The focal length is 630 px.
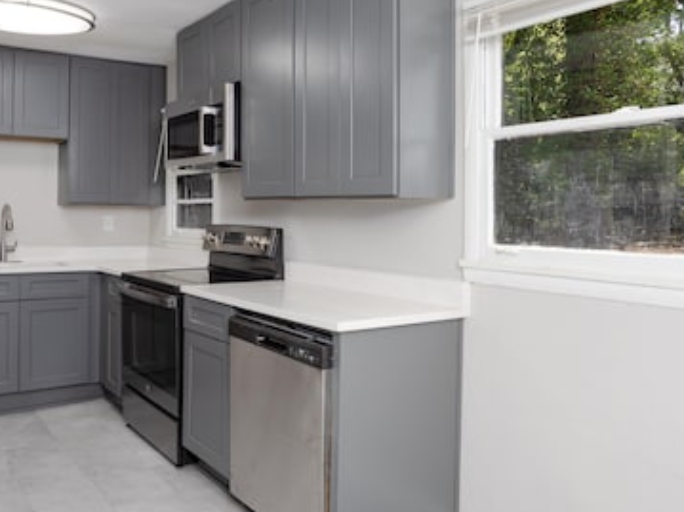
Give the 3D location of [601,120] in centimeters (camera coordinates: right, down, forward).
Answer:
(81, -43, 215)

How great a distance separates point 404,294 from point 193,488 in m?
1.30

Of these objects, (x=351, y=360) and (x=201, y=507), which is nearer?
(x=351, y=360)

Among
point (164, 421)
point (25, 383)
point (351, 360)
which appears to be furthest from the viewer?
point (25, 383)

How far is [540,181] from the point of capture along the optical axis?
7.75 feet

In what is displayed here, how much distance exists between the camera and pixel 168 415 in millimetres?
3097

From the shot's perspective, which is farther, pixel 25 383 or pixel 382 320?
pixel 25 383

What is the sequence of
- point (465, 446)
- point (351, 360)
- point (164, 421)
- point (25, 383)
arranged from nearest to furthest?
point (351, 360) → point (465, 446) → point (164, 421) → point (25, 383)

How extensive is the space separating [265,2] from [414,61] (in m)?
0.96

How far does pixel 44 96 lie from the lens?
397 centimetres

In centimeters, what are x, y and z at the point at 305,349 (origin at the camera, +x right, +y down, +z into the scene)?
(-13, 32, 218)

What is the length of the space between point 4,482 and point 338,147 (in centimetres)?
215

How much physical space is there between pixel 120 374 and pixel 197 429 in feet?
3.26

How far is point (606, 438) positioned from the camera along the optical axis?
83.2 inches

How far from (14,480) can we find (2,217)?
6.81 feet

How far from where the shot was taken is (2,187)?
163 inches

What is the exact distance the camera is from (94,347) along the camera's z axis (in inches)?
157

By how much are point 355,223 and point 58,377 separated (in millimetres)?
2290

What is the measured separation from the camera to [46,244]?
4359 millimetres

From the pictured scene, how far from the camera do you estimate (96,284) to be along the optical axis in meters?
4.00

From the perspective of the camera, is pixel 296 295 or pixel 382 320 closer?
pixel 382 320

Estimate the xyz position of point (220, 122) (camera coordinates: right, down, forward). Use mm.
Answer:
(-640, -695, 3205)

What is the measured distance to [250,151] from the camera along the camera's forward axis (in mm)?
3068
